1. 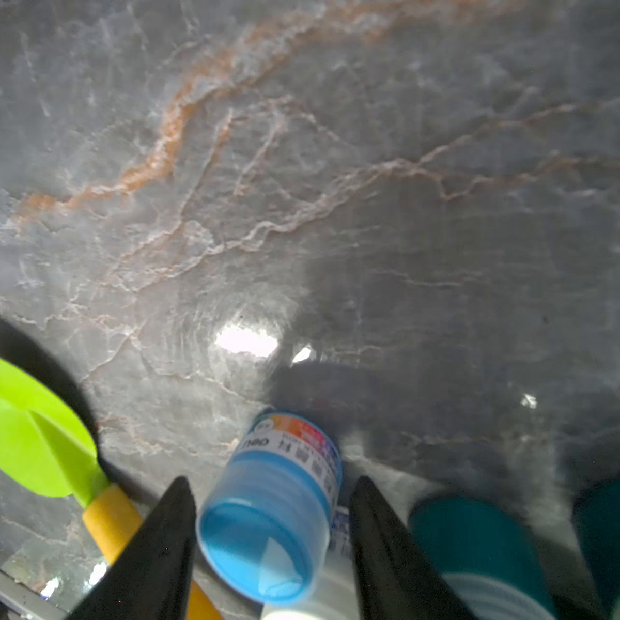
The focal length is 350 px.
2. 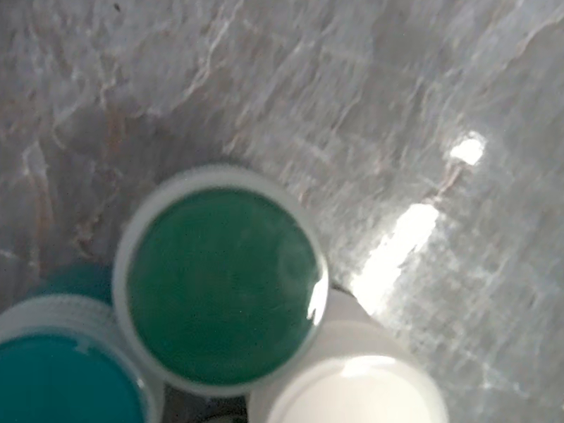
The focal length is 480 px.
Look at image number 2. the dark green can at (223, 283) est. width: 0.033 meters
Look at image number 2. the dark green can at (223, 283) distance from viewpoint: 0.071 meters
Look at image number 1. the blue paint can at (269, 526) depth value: 0.083 meters
